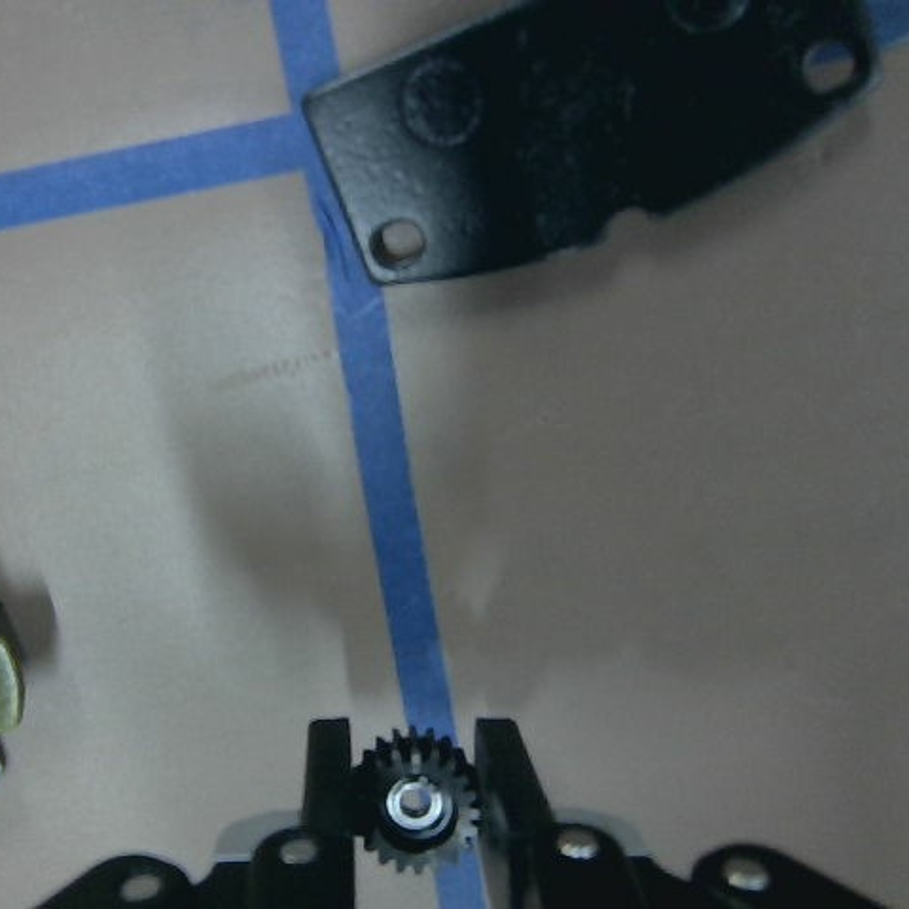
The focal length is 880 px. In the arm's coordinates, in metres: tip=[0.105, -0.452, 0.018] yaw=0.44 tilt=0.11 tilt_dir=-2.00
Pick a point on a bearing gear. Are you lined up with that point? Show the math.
Bearing gear: at (417, 781)
Going straight down, the gripper lands at: (412, 772)
Offset right in the picture ~ 0.001 m
Offset up in the picture ~ 0.004 m
Picture right, in the arm's axes = (cos(yaw), sin(yaw)) = (cos(0.44), sin(0.44)) = (0.905, 0.426)
Picture up, in the arm's axes = (-sin(yaw), cos(yaw)) = (-0.426, 0.905)
Move = offset right * picture right + offset up * picture up = 0.001 * (0.905, 0.426) + 0.004 * (-0.426, 0.905) = (-0.001, 0.004) m
Goal = tip + move = (0.105, -0.452) + (-0.001, 0.004) = (0.104, -0.448) m
Distance to move = sqrt((-0.001)**2 + 0.004**2) = 0.004 m
Lined up (within 0.02 m)? 0.004 < 0.02, so yes
